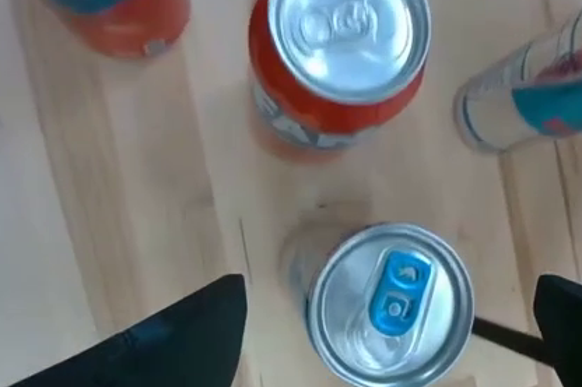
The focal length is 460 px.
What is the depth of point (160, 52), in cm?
24.1
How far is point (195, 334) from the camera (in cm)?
7.8
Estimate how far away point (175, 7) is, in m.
0.21
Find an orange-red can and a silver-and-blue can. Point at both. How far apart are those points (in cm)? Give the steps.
Orange-red can: at (339, 57), depth ≈ 14.5 cm
Silver-and-blue can: at (391, 306), depth ≈ 13.6 cm
Offset across the image ≈ 7.9 cm
Depth offset = 14.5 - 13.6 = 0.9 cm
Straight-line distance = √(offset across the image² + depth offset²) = √(7.9² + 0.9²) = 8.0 cm
